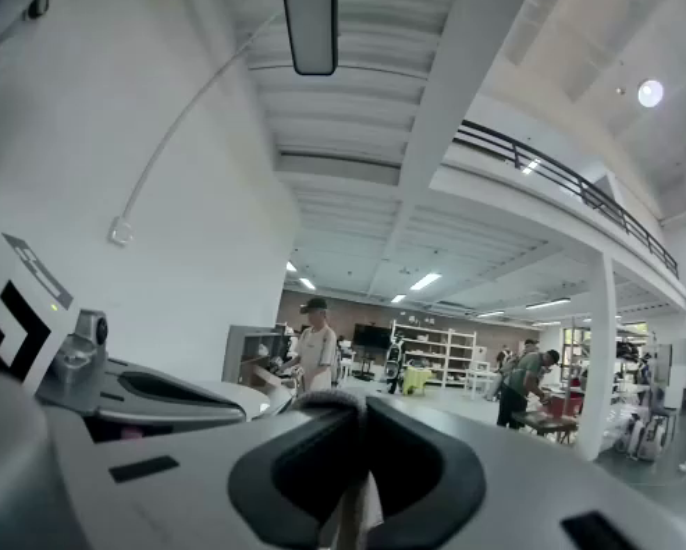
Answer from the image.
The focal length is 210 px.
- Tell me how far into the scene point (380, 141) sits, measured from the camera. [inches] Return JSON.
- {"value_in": 59.0}
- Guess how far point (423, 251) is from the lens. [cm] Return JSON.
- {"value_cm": 324.3}
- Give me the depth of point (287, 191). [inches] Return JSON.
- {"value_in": 86.3}
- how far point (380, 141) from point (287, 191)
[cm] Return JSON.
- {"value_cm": 113.0}
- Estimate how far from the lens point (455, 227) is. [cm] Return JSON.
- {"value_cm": 240.7}
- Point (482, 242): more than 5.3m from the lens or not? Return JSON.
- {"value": false}
